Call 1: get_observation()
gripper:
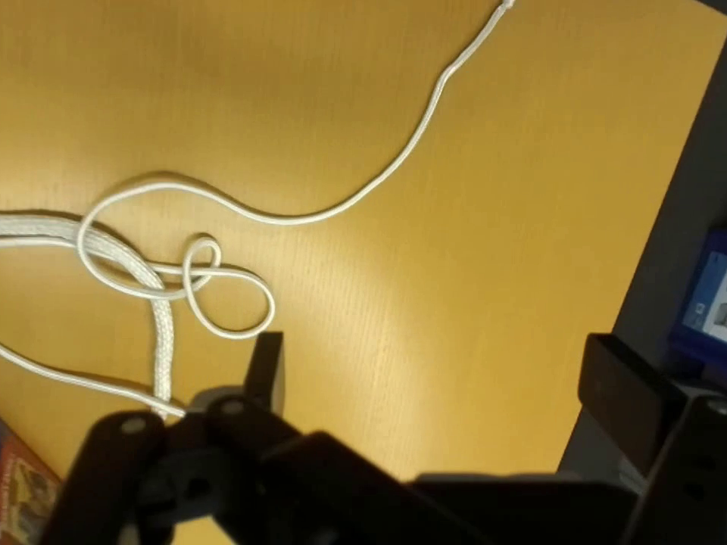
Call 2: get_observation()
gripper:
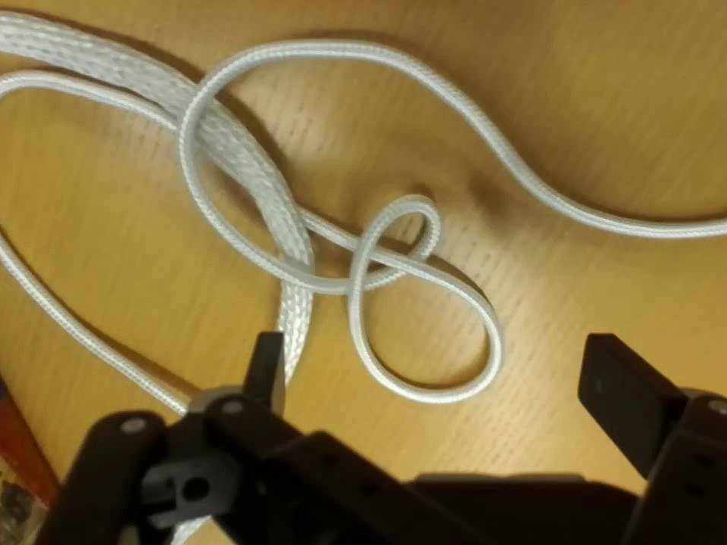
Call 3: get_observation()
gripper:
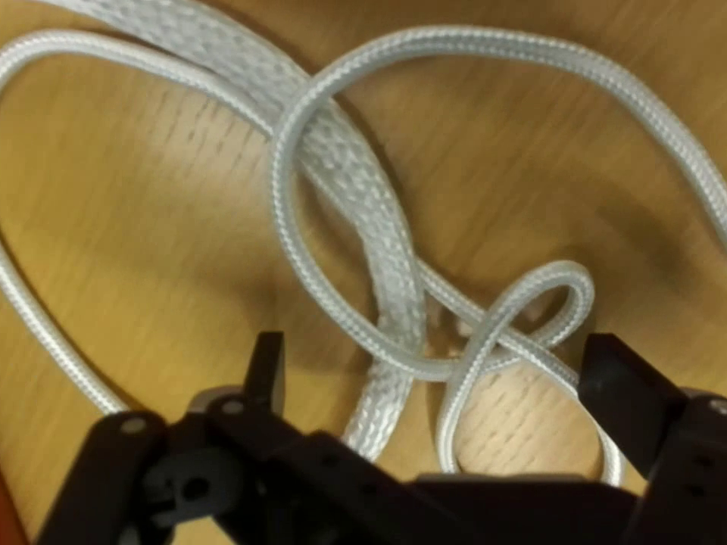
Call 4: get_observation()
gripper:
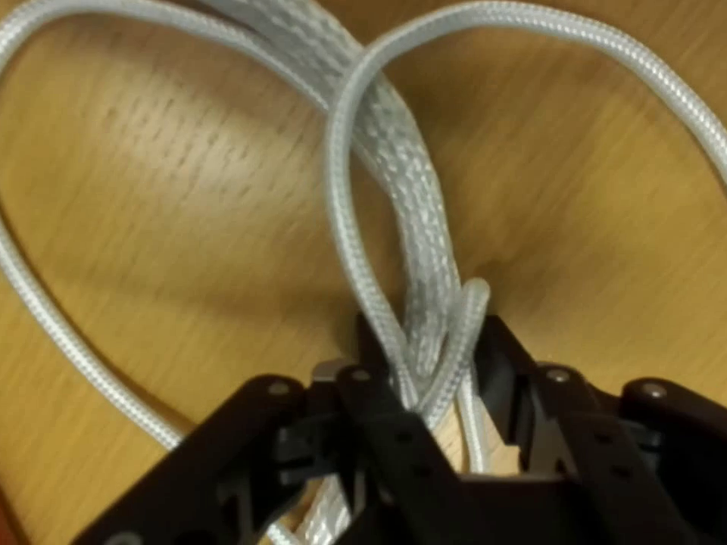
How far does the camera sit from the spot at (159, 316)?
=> 16.4 cm.
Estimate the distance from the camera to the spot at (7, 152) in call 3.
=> 15.7 cm.
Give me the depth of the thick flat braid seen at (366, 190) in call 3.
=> 15.2 cm.
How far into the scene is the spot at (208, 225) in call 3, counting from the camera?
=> 16.2 cm.
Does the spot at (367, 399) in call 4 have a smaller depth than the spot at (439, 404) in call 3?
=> Yes.
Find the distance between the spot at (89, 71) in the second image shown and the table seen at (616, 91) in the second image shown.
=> 18.3 cm.
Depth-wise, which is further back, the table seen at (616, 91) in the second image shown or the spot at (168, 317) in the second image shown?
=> The spot at (168, 317) in the second image shown.
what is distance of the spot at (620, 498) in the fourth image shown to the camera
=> 8.3 cm.
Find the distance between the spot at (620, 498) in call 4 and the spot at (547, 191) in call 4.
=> 9.5 cm.
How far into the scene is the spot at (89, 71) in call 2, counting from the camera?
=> 19.3 cm.
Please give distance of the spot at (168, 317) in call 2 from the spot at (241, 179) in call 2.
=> 7.1 cm.
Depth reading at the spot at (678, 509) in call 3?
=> 8.1 cm.
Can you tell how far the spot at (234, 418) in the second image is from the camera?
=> 10.9 cm.
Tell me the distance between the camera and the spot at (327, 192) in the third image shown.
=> 15.4 cm.
